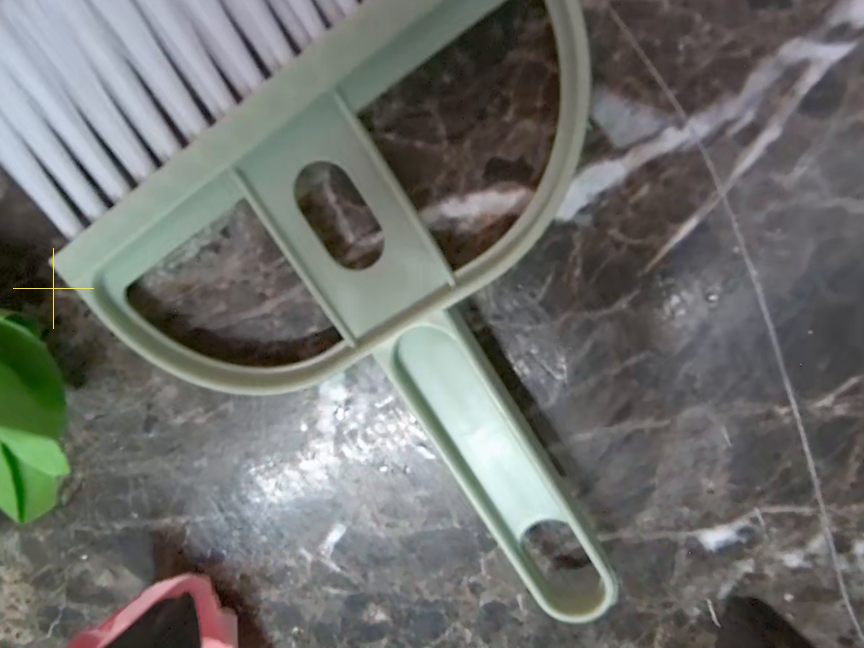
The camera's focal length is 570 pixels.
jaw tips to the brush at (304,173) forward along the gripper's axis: 0.05 meters.
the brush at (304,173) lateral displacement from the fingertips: 0.03 meters left.
